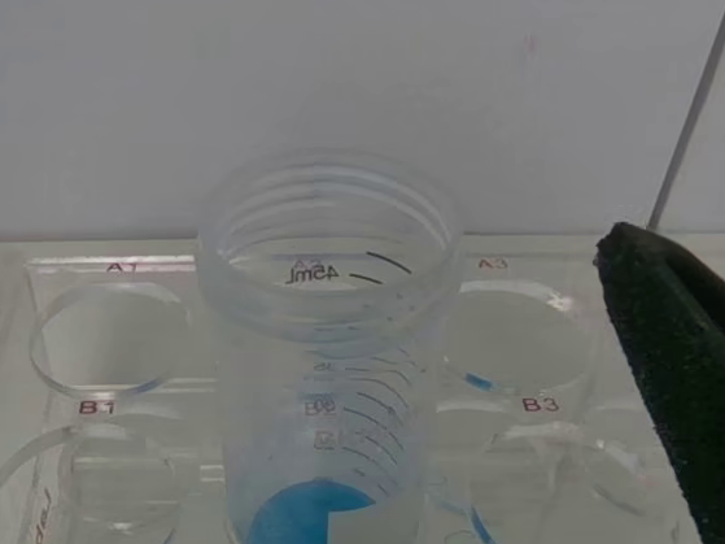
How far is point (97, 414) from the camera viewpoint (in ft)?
0.772

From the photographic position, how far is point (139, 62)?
0.809 ft

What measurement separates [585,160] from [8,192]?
19.4 cm

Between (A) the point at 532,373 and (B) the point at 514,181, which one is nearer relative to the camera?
(A) the point at 532,373

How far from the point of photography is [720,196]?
30.7cm

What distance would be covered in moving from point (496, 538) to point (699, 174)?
0.152 meters

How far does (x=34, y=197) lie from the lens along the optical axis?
27.5 centimetres

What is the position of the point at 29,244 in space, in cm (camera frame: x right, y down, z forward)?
(-11.9, -1.0, 28.4)

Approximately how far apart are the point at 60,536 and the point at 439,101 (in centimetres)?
17.0

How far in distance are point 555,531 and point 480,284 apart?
8.8 centimetres

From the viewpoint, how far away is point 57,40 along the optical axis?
0.239 m

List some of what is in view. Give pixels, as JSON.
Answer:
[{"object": "blue-pigment test tube", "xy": [323, 536]}]

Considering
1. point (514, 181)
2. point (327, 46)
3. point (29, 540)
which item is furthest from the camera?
point (514, 181)

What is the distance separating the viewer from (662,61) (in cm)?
26.9

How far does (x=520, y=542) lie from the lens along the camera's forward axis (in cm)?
21.4

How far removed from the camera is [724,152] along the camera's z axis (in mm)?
295

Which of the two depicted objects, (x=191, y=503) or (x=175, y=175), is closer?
(x=191, y=503)

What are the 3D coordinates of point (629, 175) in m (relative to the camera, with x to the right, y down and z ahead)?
(0.087, -0.032, 0.296)
